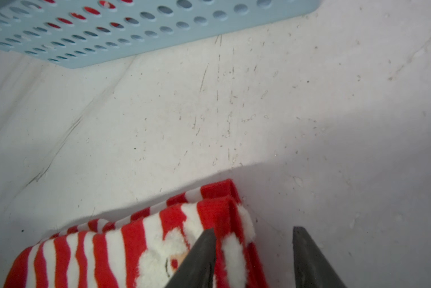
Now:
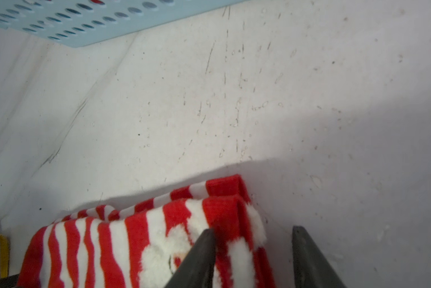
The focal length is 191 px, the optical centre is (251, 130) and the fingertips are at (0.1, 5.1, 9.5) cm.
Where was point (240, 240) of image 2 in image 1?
[231, 235]
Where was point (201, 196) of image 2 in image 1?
[196, 200]
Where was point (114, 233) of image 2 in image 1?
[110, 242]
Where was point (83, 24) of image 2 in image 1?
[85, 48]
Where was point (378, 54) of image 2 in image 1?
[342, 75]
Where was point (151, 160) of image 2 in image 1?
[147, 171]
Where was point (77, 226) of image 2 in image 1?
[68, 242]
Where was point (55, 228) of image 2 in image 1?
[43, 247]
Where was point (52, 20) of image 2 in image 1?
[56, 44]
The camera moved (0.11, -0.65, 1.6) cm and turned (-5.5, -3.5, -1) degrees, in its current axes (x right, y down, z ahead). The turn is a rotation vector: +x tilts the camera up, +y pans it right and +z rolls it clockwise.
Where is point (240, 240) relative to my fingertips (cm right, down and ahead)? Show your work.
Match in image 1: (231, 235)
Lens distortion: small
Without the rotation = (231, 235) rotated by (5.5, 3.5, 1) degrees = (242, 212)
Shift in y = 212 - 240 = -28 px
Pixels from centre = 212 - 130 = 82 px
Depth = (focal length * move down - pixels from centre * move ahead) / shift = (191 * (-0.65) - 82 * 1.6) / (-28) = (-124.15 - 131.2) / (-28) = -255.35 / (-28) = 9.1 cm
Right of the camera: about -0.5 cm
Down from the camera: about 4.9 cm
From the fingertips = (right, down, depth) - fingertips = (-0.5, 4.9, 9.1) - (0.1, 5.1, 9.5) = (-0.6, -0.2, -0.4) cm
Is that point where the fingertips would close? yes
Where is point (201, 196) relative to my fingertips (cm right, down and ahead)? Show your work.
Match in image 1: (196, 200)
Lens distortion: small
Without the rotation = (196, 200) rotated by (5.5, 3.5, 1) degrees = (209, 178)
Shift in y = 178 - 196 = -18 px
Pixels from centre = 178 - 130 = 48 px
Depth = (focal length * move down - pixels from centre * move ahead) / shift = (191 * (-0.65) - 48 * 1.6) / (-18) = (-124.15 - 76.8) / (-18) = -200.95 / (-18) = 11.2 cm
Right of the camera: about -3.0 cm
Down from the camera: about 3.6 cm
From the fingertips = (right, down, depth) - fingertips = (-3.0, 3.6, 11.2) - (0.1, 5.1, 9.5) = (-3.1, -1.5, 1.7) cm
Is that point where the fingertips would close? no
